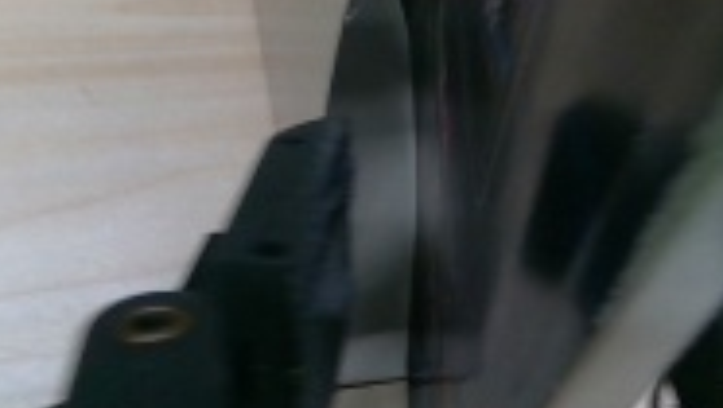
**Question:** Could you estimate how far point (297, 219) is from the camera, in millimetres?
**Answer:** 85 mm.

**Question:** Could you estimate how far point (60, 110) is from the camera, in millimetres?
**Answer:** 176 mm.

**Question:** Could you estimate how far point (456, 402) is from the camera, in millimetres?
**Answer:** 99 mm.

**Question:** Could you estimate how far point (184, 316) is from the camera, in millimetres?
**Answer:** 74 mm.

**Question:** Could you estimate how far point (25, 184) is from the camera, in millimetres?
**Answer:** 165 mm.

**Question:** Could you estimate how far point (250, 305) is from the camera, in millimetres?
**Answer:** 78 mm.

